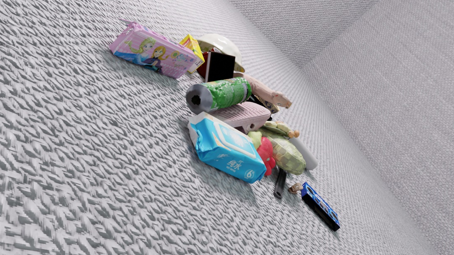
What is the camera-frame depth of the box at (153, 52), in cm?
90.3
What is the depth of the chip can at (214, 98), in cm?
93.7
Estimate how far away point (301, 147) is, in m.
1.303
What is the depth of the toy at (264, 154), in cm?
100.3
